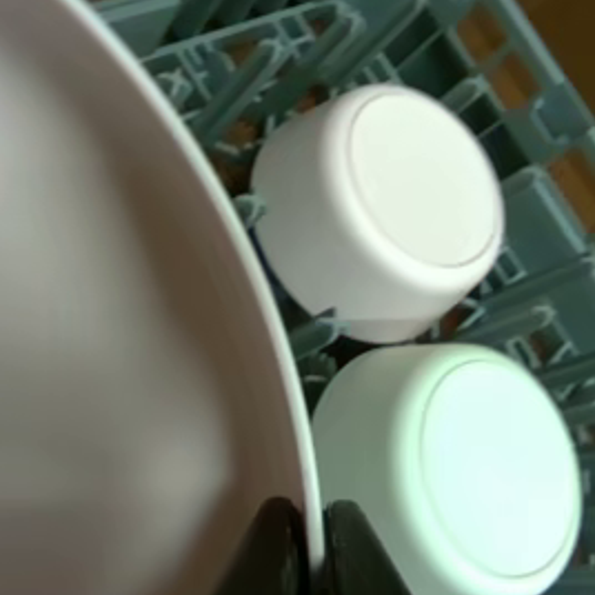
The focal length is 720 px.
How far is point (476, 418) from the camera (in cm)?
26.1
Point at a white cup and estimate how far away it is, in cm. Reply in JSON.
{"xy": [445, 451], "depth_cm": 24.7}
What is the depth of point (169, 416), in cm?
11.7
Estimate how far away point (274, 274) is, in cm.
28.8
